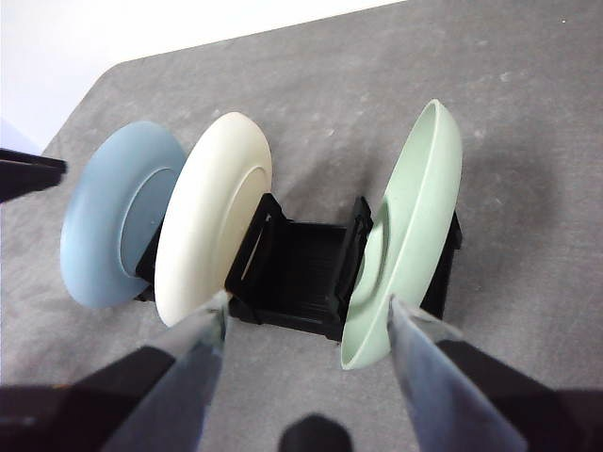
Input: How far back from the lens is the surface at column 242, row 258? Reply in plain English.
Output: Looking through the camera, the surface at column 242, row 258 is about 39.3 centimetres away.
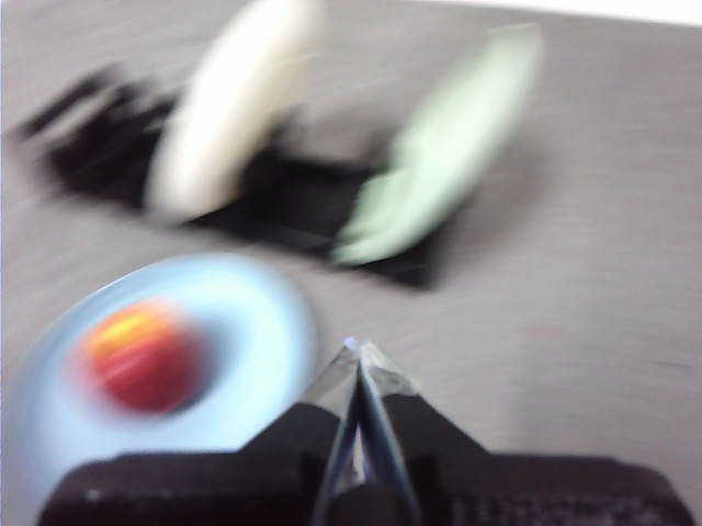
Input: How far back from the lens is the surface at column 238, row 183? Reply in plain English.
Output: Looking through the camera, the surface at column 238, row 183 is about 42.7 centimetres away.
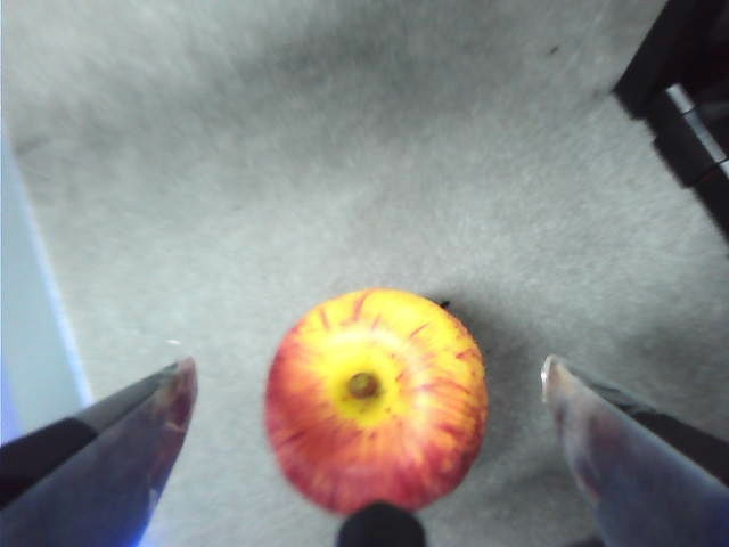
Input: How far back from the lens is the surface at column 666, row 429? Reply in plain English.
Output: Looking through the camera, the surface at column 666, row 429 is about 9.6 centimetres away.
